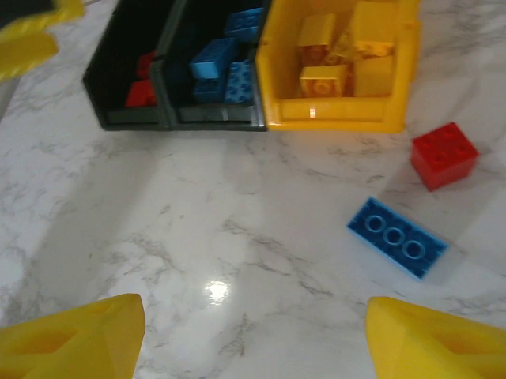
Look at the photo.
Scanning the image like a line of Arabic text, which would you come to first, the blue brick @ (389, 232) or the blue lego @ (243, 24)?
the blue brick
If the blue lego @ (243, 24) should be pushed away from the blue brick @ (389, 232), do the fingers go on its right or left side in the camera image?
right
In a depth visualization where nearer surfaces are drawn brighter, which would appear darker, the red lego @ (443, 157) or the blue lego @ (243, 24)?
the blue lego
